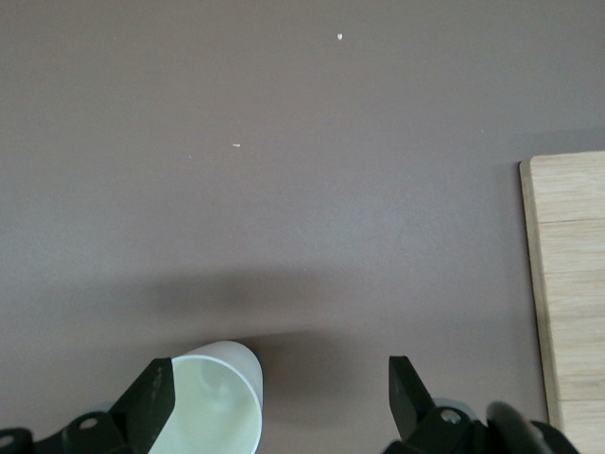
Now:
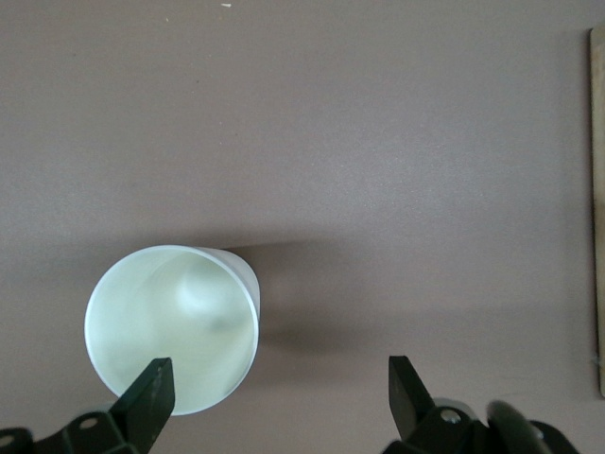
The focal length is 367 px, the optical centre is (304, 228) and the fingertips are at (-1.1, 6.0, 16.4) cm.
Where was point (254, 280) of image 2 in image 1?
[257, 367]
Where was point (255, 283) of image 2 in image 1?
[258, 370]
